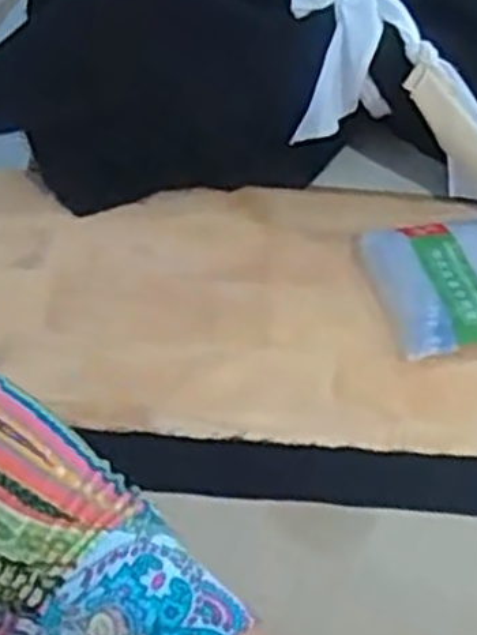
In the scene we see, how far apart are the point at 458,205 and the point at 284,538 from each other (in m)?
0.299

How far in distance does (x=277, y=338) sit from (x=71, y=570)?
261mm

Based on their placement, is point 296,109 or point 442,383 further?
point 296,109

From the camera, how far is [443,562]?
1.603 ft

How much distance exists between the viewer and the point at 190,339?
599 millimetres

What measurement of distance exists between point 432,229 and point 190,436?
231 mm

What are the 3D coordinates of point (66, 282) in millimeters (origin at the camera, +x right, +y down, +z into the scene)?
(-109, -23, 624)

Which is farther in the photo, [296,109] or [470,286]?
[296,109]

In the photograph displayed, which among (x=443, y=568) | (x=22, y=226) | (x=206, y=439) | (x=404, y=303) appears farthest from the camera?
(x=22, y=226)

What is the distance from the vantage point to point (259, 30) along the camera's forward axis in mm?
665

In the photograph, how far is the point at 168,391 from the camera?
56.8 cm

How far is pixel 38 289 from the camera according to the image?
623 mm

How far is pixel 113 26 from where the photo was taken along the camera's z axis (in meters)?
0.667

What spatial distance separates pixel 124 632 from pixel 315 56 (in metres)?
0.431

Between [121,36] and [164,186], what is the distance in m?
0.108

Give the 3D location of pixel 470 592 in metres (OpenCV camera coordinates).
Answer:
(0.114, 0.134, 0.480)

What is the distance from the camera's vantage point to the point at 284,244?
65.4 centimetres

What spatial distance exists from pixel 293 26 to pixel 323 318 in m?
0.210

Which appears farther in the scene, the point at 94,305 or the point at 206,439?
the point at 94,305

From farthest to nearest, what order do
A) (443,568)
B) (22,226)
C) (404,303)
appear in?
1. (22,226)
2. (404,303)
3. (443,568)

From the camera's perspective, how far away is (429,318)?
1.959 ft

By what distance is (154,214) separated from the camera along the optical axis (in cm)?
67.2

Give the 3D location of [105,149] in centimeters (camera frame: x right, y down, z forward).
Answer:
(-9.2, -11.7, 67.0)
